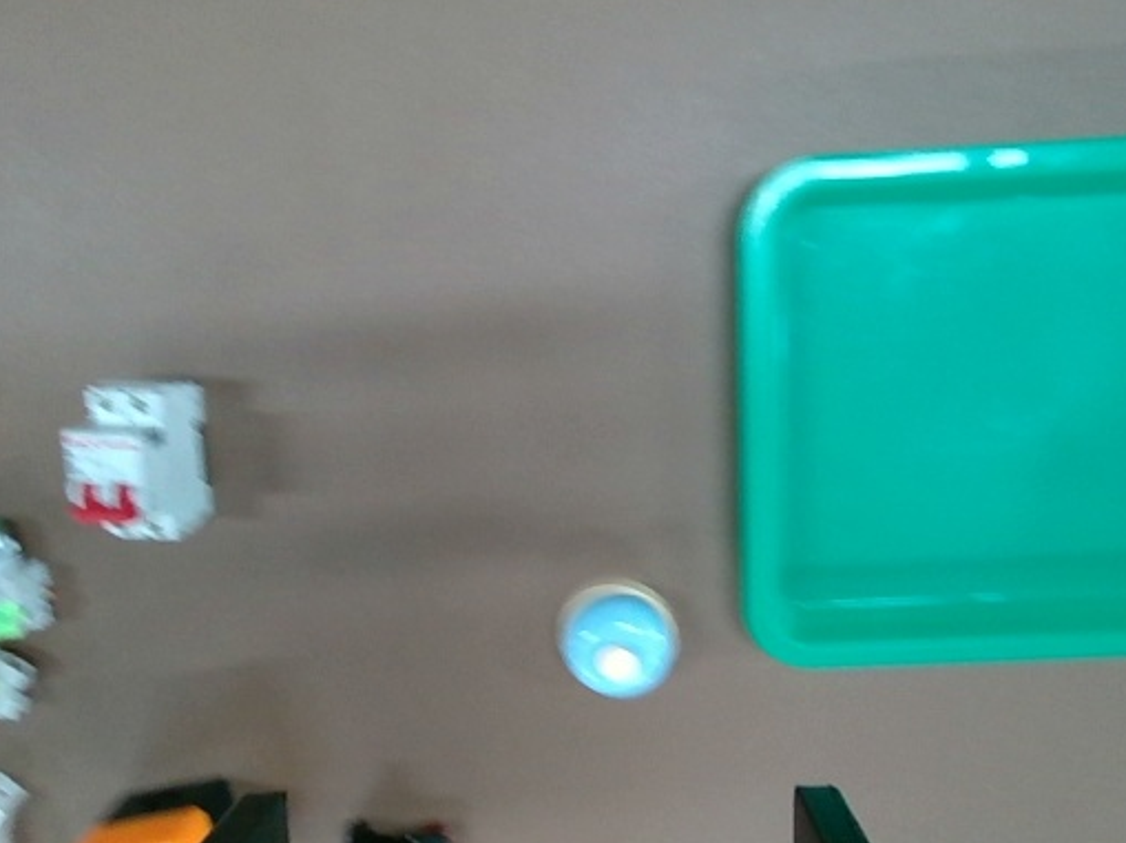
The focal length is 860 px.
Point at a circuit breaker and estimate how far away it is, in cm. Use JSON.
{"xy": [138, 483], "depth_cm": 41.5}
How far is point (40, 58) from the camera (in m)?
0.419
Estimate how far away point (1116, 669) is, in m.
0.496
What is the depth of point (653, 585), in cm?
49.1
